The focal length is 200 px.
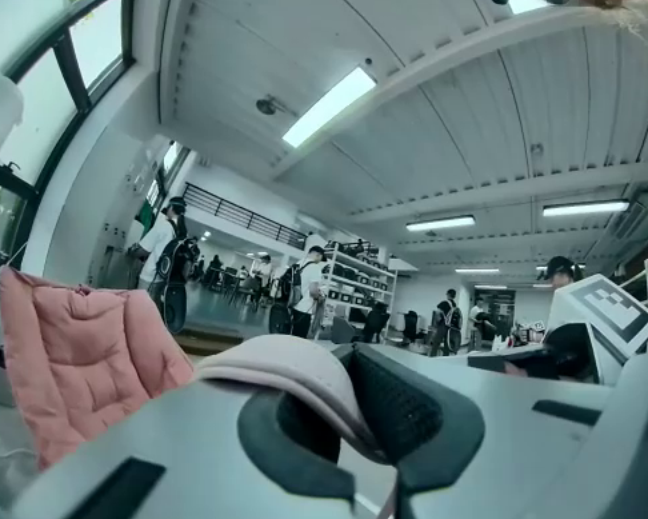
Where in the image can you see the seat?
(75,355)

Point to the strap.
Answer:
(294, 368)

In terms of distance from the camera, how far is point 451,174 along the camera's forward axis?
91.87 inches

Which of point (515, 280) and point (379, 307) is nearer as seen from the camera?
point (379, 307)

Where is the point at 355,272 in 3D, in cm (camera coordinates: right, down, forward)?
(62.6, 27.3, 405.5)

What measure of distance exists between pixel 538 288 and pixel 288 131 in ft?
21.88

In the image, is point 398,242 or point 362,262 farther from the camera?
point 398,242

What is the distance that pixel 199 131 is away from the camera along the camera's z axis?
263.7 cm

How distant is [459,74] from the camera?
3.554 ft

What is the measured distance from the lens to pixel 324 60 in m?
1.36

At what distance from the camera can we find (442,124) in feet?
5.45

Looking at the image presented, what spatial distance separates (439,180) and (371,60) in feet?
6.34

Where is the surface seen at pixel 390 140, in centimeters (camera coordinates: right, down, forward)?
(77.4, -144.3, 213.7)

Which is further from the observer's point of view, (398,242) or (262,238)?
(262,238)

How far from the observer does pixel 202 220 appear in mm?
5426

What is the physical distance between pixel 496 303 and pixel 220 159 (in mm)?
7268

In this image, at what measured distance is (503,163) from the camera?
1.78 meters

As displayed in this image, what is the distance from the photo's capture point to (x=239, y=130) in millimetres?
2538

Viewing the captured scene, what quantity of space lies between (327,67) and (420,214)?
9.491ft
